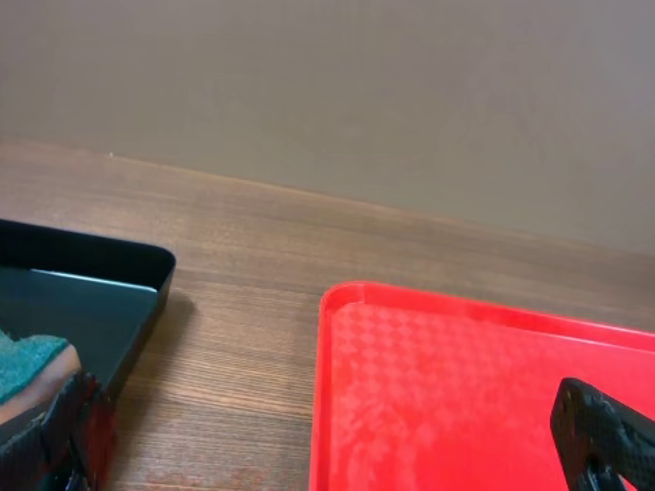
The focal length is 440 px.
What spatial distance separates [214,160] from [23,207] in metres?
0.228

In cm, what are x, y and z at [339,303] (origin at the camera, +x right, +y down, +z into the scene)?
(1.1, 5.3, 40.2)

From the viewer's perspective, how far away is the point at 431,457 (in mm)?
286

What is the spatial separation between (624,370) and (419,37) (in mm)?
413

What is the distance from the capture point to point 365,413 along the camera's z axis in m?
0.306

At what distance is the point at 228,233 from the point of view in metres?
0.477

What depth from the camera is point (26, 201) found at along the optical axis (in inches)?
17.98

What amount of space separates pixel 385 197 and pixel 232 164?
0.213 metres

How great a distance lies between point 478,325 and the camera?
42.0 centimetres

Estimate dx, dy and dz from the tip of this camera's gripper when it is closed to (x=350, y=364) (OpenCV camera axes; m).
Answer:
(0.017, 0.058, 0.248)

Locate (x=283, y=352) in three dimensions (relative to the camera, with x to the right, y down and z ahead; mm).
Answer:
(-34, 83, 344)

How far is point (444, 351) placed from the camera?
1.243 feet

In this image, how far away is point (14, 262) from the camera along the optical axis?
1.187 ft

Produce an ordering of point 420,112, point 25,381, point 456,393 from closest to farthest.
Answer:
point 25,381
point 456,393
point 420,112

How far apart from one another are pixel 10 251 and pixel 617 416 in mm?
418

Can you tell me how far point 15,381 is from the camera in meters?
0.238

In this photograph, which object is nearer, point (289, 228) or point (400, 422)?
point (400, 422)

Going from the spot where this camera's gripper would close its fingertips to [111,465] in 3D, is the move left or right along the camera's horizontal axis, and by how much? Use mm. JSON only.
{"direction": "left", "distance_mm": 120}

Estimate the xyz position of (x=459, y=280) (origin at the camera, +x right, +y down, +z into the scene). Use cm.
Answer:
(14.7, 3.9, 49.1)

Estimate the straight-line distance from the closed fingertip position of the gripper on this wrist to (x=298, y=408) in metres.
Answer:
0.221

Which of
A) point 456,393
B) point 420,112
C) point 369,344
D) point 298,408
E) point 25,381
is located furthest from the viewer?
point 420,112

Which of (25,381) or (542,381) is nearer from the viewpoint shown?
(25,381)

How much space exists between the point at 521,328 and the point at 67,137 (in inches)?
23.42

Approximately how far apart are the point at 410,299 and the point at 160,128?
1.275 feet

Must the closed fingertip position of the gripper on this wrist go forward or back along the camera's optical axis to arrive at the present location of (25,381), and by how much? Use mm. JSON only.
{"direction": "forward", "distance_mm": 143}

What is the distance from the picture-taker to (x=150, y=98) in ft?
1.819

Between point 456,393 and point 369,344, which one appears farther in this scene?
point 369,344
